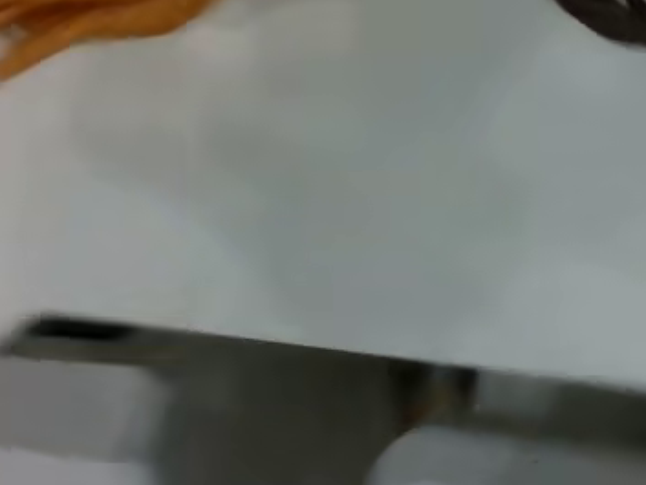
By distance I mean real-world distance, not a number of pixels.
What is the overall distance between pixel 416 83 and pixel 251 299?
0.369 feet

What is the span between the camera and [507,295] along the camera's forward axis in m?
0.36

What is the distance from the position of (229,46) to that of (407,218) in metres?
0.09

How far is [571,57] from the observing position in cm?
32.4

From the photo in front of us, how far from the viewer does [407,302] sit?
0.38 m

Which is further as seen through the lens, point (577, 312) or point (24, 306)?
point (24, 306)

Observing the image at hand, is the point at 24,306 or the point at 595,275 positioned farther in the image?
the point at 24,306

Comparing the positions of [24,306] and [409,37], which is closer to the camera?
[409,37]

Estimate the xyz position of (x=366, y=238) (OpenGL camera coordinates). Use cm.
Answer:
(1.5, 0.1, -38.2)

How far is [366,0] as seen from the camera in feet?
1.17

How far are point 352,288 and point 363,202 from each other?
3.3 cm

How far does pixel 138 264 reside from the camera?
1.467 feet

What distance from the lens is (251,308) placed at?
1.382 ft

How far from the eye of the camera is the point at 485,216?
0.35 metres

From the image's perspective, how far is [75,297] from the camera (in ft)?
1.55

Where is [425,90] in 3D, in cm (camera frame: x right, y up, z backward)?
(3.3, 4.8, -35.4)

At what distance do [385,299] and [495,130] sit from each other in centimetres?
7.6

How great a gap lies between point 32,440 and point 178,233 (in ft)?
0.51

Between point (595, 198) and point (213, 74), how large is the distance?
145mm

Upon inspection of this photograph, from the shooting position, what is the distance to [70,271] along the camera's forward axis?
47.0cm

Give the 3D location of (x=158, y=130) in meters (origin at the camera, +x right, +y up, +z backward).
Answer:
(-0.061, 0.041, -0.420)
